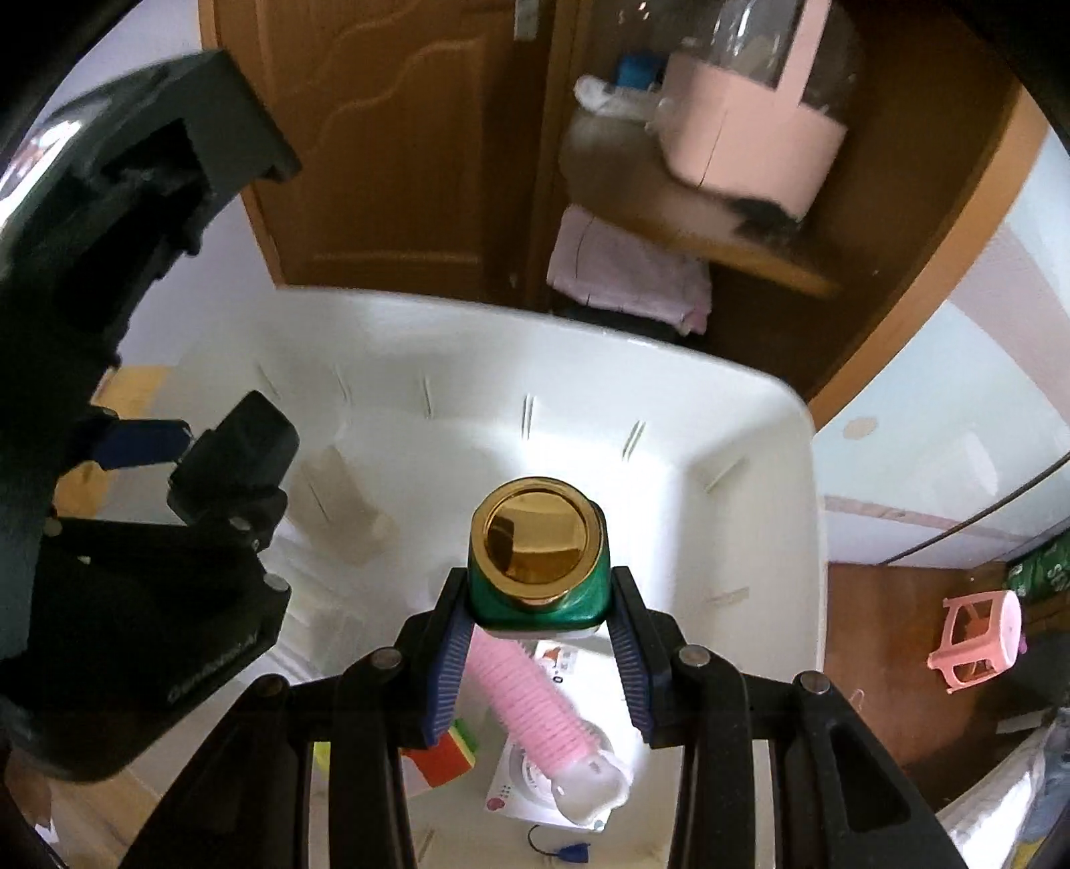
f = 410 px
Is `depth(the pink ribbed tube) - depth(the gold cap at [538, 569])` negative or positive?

positive

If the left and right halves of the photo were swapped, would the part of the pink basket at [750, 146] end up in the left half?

yes

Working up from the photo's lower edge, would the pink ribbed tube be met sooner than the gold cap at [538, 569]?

yes

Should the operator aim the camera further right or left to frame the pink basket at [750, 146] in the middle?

right

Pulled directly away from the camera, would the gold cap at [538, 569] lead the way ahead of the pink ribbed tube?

no

